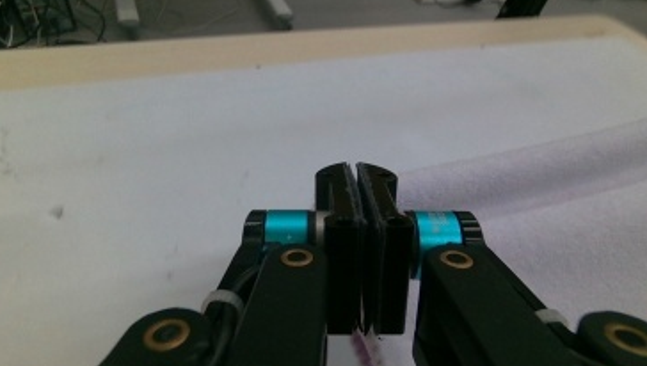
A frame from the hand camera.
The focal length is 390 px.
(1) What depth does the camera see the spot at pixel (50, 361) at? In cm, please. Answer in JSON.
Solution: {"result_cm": 12.7}
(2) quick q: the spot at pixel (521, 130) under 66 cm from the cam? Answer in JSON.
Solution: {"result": true}
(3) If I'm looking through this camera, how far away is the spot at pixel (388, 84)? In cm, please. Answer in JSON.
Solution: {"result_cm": 27.2}
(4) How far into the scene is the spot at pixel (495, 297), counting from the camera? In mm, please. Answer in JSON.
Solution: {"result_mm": 63}
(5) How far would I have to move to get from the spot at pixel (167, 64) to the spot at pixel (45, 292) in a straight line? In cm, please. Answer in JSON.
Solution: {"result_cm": 17.3}
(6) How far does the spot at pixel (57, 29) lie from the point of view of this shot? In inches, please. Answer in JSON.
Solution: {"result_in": 49.3}
